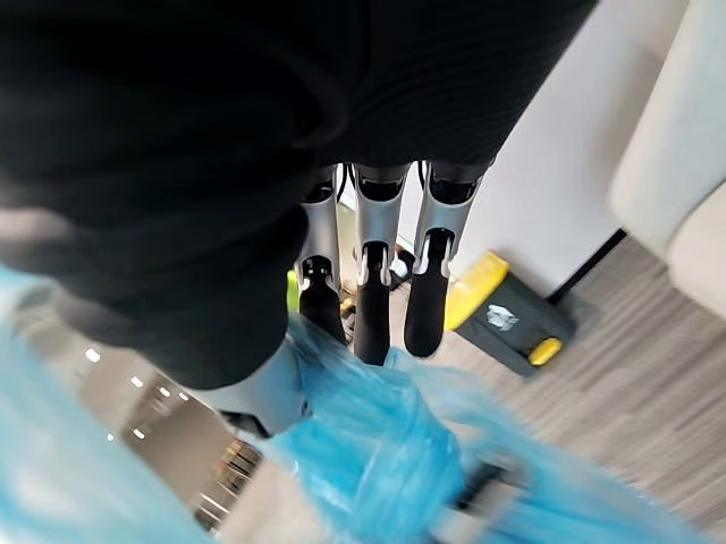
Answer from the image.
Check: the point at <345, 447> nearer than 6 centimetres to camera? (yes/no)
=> no
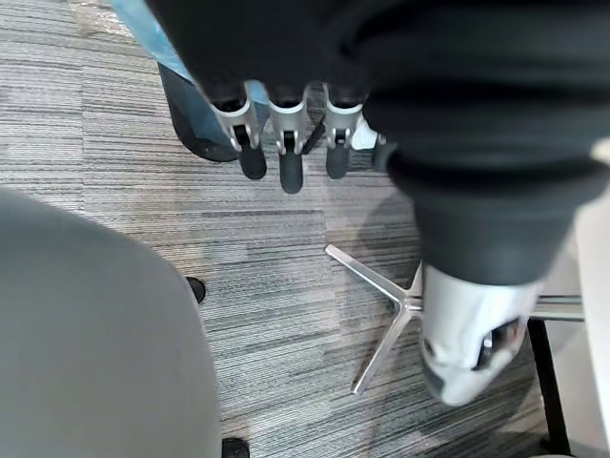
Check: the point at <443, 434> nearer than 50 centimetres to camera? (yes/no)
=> no
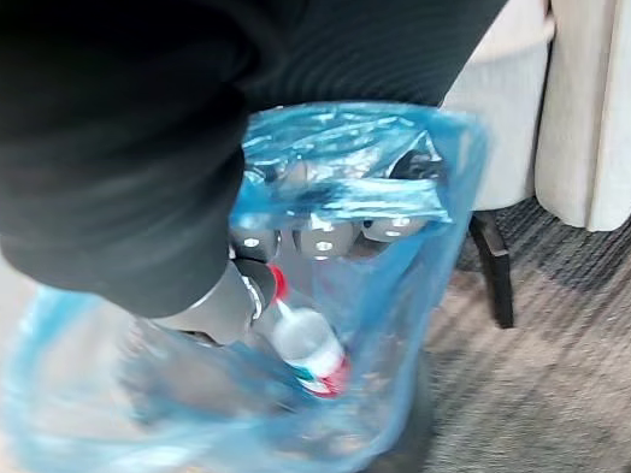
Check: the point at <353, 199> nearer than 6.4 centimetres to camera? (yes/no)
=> no
